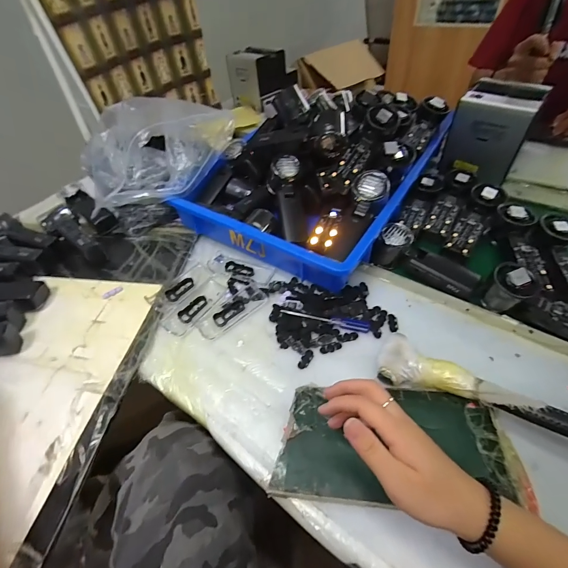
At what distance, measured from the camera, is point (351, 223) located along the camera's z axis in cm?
48.8

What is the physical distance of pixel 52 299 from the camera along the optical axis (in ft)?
1.697

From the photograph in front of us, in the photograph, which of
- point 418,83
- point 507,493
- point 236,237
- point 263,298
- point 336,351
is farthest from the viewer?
point 418,83

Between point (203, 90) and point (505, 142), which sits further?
point (203, 90)

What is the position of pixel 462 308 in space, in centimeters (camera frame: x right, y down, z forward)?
(25.5, 3.5, 45.5)

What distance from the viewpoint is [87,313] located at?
48.9cm

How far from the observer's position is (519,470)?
12.07 inches

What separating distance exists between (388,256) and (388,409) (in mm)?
295

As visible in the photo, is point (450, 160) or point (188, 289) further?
point (450, 160)

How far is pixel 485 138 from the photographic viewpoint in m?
0.598

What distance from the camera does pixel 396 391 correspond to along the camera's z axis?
360mm

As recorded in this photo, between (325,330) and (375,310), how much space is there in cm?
8.0

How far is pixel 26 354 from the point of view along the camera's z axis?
17.44 inches

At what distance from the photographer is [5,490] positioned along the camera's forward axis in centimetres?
32.8

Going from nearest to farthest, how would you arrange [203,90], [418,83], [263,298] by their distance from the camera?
[263,298] → [203,90] → [418,83]

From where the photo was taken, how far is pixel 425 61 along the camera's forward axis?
5.812 ft

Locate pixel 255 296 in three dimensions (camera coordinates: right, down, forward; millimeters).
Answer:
(-44, 20, 488)

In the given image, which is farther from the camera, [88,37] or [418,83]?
[418,83]

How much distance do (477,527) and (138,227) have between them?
2.060ft

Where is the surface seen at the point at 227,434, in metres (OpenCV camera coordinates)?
(-0.064, 0.170, 0.359)

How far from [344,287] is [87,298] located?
409 millimetres

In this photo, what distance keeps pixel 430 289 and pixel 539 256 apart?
6.62 inches

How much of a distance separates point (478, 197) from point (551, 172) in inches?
15.26
